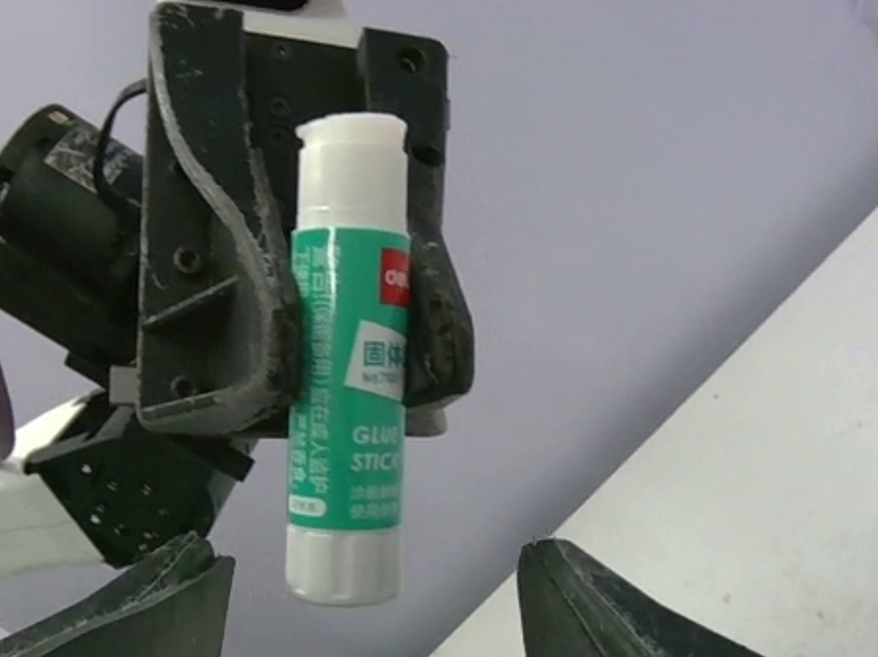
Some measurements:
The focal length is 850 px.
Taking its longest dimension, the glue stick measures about 81 millimeters.
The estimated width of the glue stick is 16 millimeters.
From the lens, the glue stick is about 135 millimeters away.
